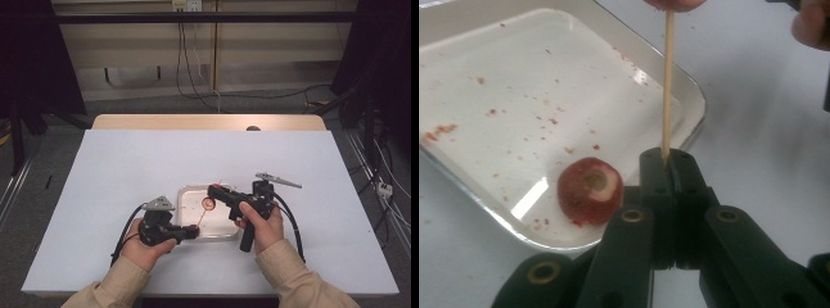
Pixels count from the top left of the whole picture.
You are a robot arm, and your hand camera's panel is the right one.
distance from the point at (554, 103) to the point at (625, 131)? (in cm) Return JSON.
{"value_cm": 4.4}
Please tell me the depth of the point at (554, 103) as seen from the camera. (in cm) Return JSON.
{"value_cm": 16.4}
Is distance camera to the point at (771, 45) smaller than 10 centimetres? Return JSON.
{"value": false}
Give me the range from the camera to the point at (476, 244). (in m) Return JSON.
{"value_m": 0.116}
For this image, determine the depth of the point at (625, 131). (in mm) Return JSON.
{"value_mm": 171}
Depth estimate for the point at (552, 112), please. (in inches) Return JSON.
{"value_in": 6.3}
